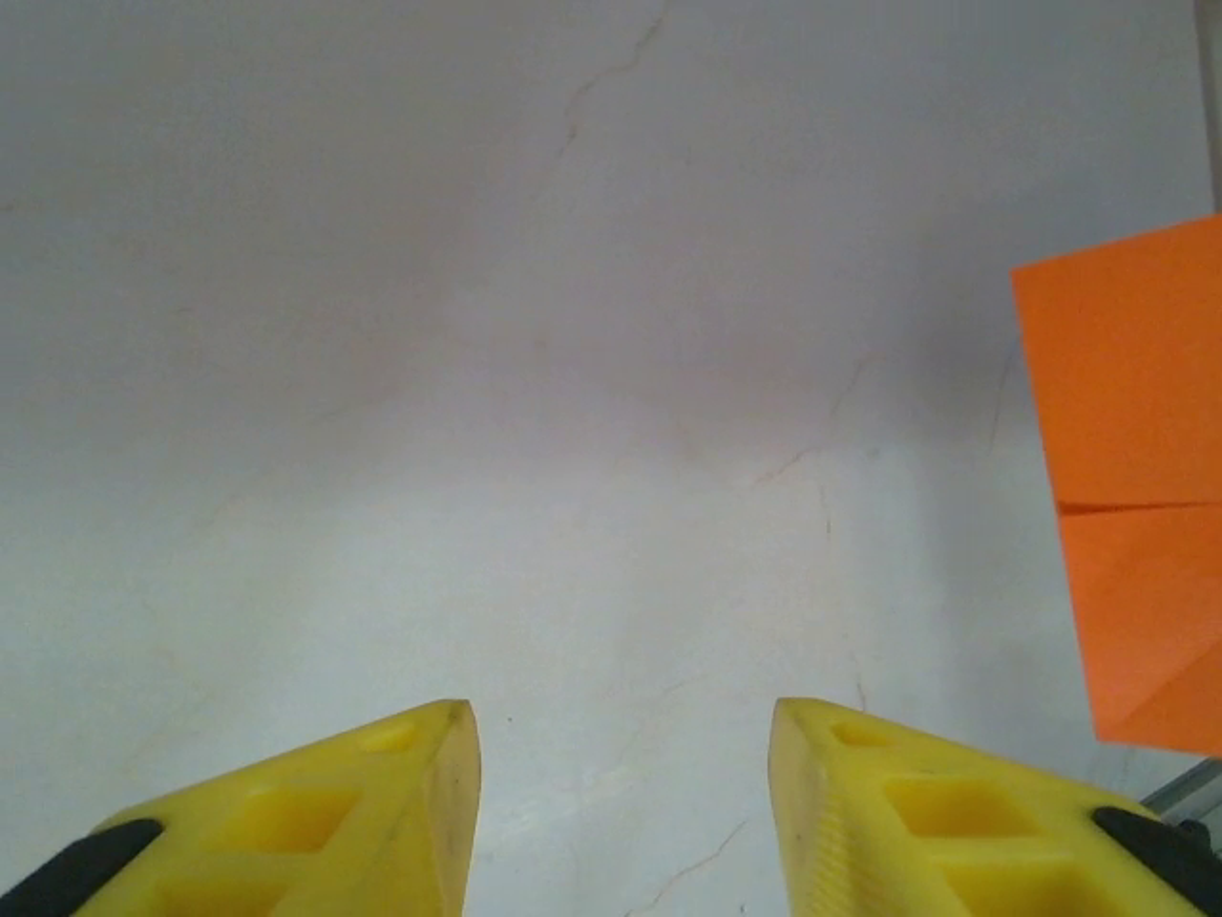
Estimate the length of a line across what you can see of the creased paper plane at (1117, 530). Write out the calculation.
Physical size ≈ 19.6 cm
Edge pixels: (1117, 243), (1117, 740)
Size in the image = 740 - 243 = 497 px
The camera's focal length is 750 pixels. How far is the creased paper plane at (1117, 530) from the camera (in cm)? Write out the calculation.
Depth = focal length × physical size / size in the image = 750 × 19.6 / 497 = 29.6 cm
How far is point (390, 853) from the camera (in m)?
0.062
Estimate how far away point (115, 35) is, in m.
0.197
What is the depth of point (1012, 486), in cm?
39.8
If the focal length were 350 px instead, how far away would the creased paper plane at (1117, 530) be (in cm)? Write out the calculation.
Depth = focal length × physical size / size in the image = 350 × 19.6 / 497 = 13.8 cm
